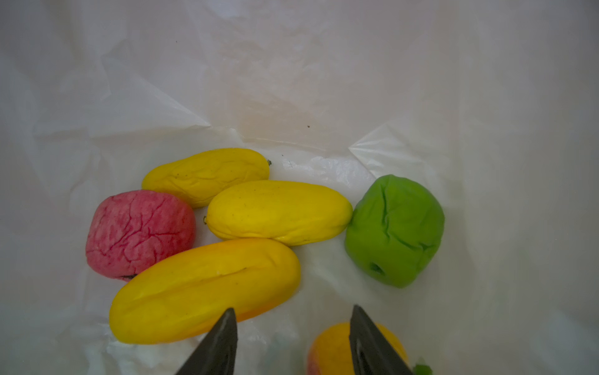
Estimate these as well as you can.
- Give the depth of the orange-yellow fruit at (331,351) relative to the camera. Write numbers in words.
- Twelve centimetres.
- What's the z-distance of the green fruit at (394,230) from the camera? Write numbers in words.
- Fifteen centimetres.
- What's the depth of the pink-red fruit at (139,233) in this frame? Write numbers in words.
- Fourteen centimetres.
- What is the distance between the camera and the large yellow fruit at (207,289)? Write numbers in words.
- Thirteen centimetres.
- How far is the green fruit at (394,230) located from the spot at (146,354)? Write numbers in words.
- Nineteen centimetres.
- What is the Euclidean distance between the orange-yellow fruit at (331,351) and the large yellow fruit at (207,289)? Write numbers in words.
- Eight centimetres.
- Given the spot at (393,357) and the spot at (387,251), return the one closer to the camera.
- The spot at (393,357).
